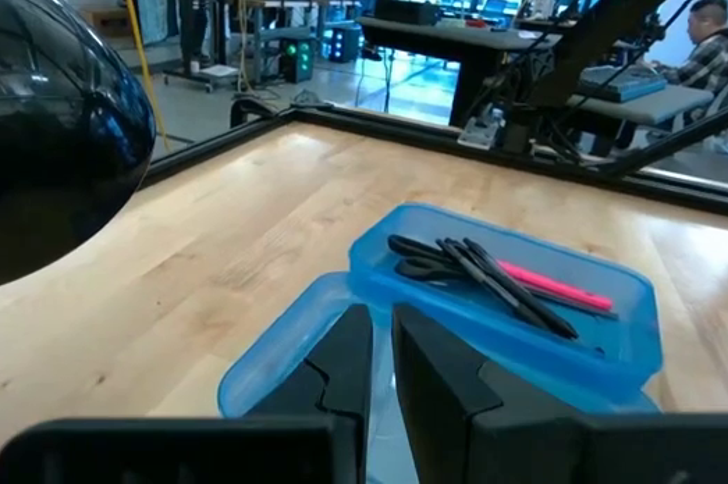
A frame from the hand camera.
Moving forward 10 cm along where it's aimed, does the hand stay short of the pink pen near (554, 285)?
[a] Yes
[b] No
[a]
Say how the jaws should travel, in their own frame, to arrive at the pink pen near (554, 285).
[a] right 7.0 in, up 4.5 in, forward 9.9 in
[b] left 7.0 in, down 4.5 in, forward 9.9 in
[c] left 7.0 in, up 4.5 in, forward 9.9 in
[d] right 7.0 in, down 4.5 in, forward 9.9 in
[d]
